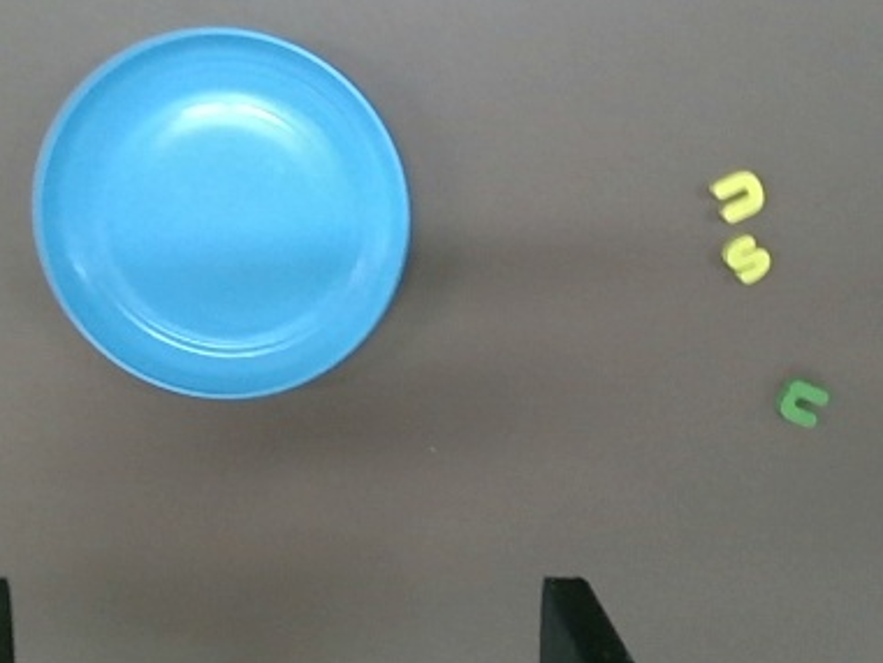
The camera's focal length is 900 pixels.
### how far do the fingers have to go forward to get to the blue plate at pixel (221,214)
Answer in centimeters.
33.5 cm.

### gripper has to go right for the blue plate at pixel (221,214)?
No.

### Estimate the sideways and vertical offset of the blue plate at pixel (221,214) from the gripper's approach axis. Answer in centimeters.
Left: 5.3 cm, up: 5.7 cm.

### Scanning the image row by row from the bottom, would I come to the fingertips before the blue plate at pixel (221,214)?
Yes.

